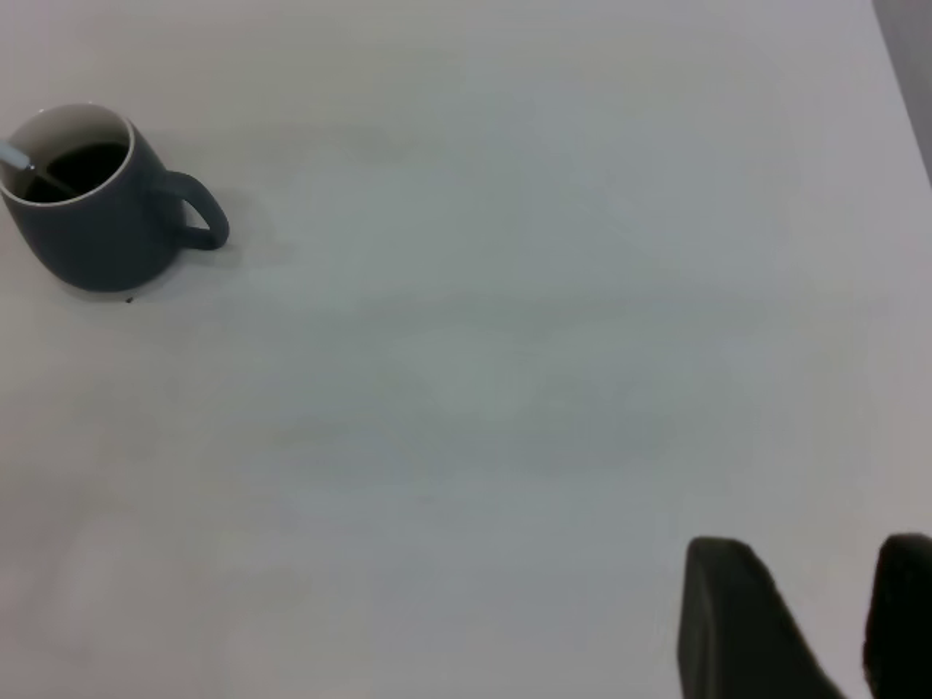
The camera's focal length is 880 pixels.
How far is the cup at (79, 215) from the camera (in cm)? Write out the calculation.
Actual size ≈ 9.3 cm
Edges: (32, 249), (158, 159)
Apparent size = √((158 − 32)² + (249 − 159)²) = 155 px
Depth = focal length × actual size / apparent size = 880 × 9.3 / 155 = 52.8 cm
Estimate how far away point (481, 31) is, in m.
0.678
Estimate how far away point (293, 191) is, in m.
0.602
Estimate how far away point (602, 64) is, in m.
0.658
